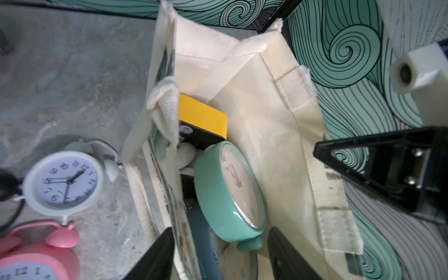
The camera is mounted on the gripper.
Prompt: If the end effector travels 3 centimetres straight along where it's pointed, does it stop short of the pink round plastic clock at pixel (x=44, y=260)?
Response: yes

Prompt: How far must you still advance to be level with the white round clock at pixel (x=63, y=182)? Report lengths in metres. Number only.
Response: 0.120

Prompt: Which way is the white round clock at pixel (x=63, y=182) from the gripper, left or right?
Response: left

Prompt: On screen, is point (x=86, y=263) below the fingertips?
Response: yes

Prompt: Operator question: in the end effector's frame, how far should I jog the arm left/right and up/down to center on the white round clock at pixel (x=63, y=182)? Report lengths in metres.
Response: left by 0.234, down by 0.065

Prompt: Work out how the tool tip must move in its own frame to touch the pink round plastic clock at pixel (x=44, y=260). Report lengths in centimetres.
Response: left by 23.1, down by 13.2, forward by 5.5

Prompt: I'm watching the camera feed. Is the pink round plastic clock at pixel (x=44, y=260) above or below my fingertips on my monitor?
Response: below

